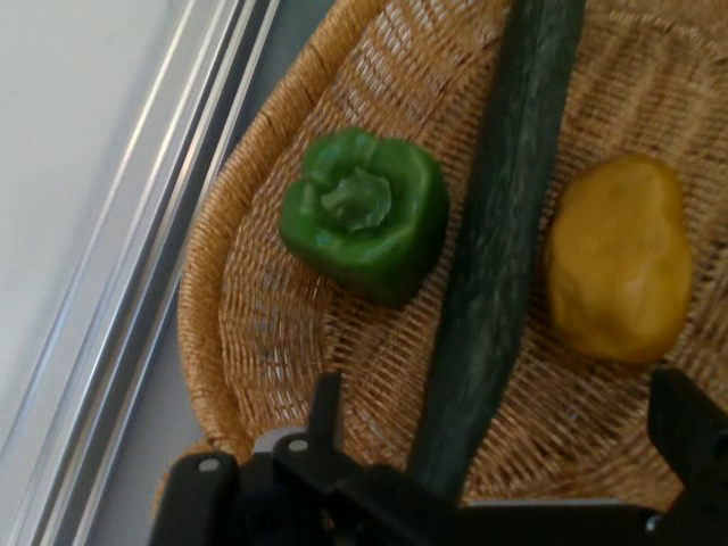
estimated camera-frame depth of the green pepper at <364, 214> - 30 cm
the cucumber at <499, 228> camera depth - 30 cm
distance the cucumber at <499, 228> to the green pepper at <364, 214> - 6 cm
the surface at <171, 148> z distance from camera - 50 cm
